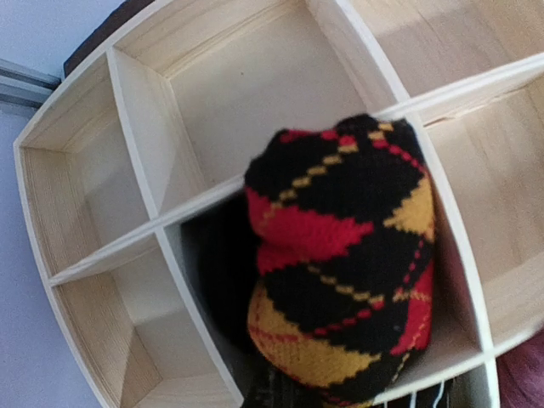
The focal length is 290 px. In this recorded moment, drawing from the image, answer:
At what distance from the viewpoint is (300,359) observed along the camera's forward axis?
7.0cm

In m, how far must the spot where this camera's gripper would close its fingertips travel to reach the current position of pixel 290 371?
0.02

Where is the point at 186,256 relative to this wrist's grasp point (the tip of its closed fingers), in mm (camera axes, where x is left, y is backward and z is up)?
(33, -2, 37)

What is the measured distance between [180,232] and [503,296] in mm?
132

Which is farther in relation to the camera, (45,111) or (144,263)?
(144,263)

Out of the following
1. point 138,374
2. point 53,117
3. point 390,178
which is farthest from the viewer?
point 138,374

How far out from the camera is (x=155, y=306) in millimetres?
148

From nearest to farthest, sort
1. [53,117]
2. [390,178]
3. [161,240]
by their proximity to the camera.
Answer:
[390,178]
[161,240]
[53,117]

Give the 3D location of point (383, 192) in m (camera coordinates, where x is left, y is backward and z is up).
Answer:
(-0.025, -0.066, 0.005)

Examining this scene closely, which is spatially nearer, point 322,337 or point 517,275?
point 322,337

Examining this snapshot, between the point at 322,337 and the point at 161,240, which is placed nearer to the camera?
the point at 322,337

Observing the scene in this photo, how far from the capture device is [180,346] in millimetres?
147

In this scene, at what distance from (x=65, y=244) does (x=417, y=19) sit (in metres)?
0.22

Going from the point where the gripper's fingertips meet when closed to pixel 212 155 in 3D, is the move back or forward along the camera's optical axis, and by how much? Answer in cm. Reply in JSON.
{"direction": "forward", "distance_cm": 4.2}

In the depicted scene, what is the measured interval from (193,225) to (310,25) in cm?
10.9

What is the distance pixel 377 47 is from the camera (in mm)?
72

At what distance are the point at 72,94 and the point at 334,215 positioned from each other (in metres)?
0.14

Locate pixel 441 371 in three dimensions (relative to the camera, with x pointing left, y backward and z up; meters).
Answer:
(-0.052, -0.072, -0.051)

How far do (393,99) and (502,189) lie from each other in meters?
0.08

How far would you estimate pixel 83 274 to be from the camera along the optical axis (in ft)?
0.39

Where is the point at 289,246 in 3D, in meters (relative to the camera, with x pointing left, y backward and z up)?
(-0.002, -0.070, -0.009)

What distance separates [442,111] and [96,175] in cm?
18.7

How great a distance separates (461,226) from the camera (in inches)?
2.76

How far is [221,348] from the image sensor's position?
0.09 metres

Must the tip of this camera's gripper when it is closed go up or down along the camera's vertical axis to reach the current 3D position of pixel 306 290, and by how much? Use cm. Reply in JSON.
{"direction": "up", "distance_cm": 3.3}

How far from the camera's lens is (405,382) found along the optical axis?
7.5 centimetres

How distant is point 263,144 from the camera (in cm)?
12.9
